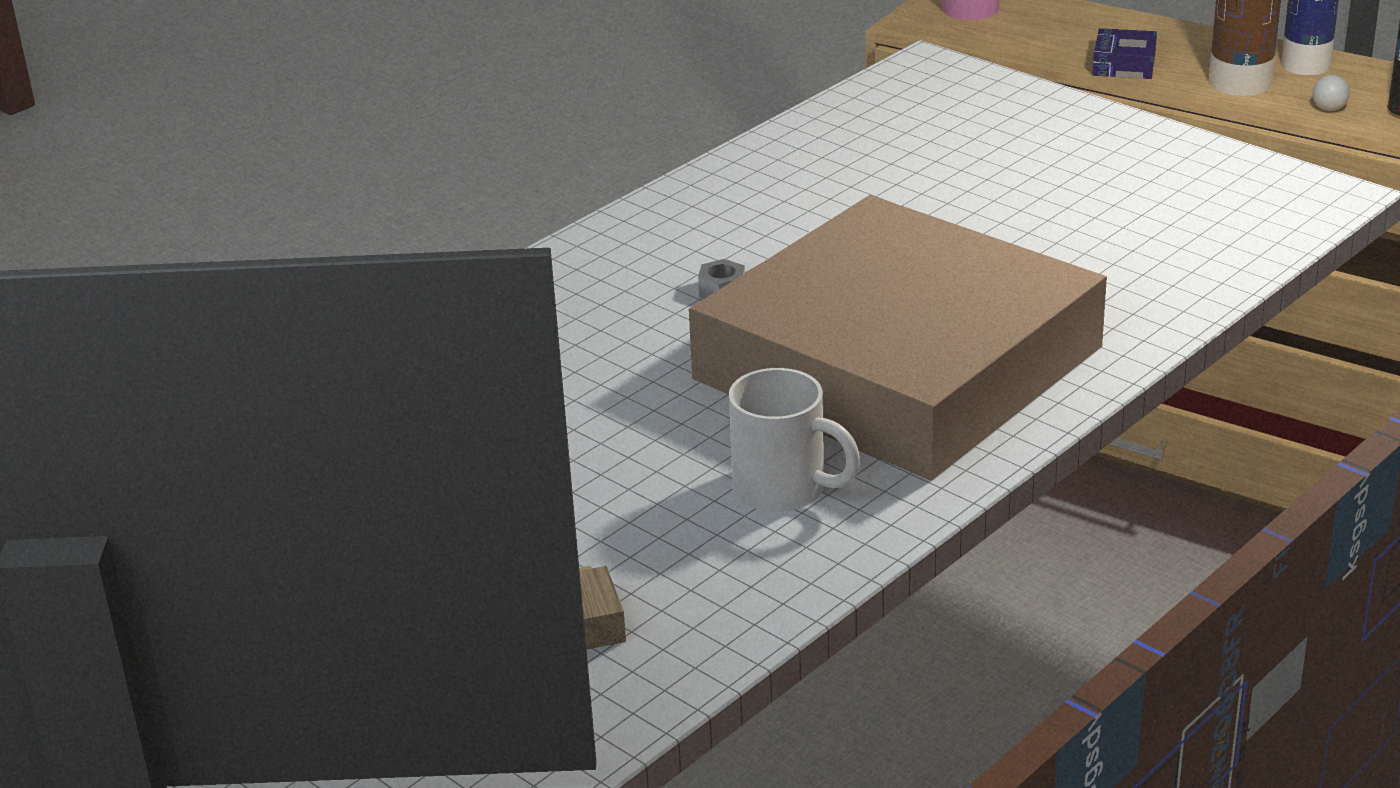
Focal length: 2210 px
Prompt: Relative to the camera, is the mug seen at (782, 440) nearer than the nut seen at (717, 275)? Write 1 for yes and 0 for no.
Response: 1

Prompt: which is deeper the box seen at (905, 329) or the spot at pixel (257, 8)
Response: spot at pixel (257, 8)

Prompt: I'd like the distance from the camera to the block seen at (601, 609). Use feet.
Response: 5.0

